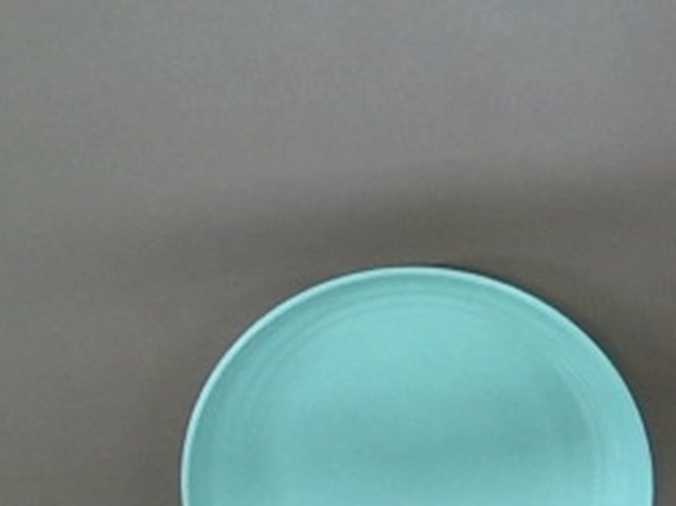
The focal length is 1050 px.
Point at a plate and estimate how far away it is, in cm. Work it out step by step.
Pixel: (420, 458)
Edge pixels: (182, 485), (653, 485)
Size in the image = 653 - 182 = 471 px
Actual size ≈ 19.8 cm
Depth = focal length * actual size / size in the image = 1050 * 19.8 / 471 = 44.1 cm
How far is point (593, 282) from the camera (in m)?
0.444
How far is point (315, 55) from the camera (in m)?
0.421
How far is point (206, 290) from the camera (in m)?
0.445
